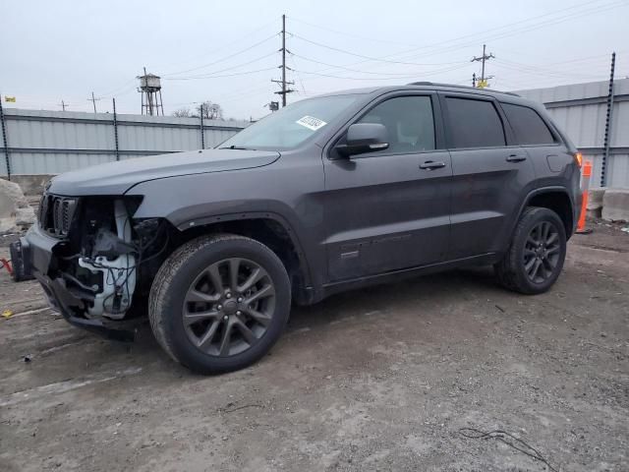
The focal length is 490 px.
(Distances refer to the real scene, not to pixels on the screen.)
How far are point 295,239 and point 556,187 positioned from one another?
2.80 m

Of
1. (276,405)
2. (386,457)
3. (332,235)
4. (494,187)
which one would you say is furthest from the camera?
(494,187)

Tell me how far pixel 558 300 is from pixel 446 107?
81.6 inches

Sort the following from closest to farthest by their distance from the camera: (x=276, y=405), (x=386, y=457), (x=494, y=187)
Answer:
(x=386, y=457), (x=276, y=405), (x=494, y=187)

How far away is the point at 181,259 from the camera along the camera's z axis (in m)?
2.89

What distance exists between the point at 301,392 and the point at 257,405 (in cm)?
27

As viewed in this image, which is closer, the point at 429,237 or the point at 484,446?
the point at 484,446

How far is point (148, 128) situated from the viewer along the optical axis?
59.9 ft

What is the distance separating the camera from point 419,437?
2.43 metres

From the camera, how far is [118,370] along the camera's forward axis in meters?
3.20

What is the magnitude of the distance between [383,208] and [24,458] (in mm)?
2559

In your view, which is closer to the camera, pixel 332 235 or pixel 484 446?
pixel 484 446

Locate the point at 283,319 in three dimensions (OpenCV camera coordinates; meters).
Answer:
(-0.20, 0.54, 3.24)

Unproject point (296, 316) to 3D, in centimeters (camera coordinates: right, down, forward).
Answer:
(-15, 67, 416)

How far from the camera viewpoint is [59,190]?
121 inches

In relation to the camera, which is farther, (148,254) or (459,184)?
(459,184)

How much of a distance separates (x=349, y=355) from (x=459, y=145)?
6.44ft

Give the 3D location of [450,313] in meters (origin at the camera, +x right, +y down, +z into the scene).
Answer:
(1.15, 0.65, 4.19)

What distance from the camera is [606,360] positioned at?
3324 mm

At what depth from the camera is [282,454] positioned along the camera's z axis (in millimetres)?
2301

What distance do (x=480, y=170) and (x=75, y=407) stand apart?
11.0 ft

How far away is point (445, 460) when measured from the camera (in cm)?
225

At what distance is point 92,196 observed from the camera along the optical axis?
285 centimetres
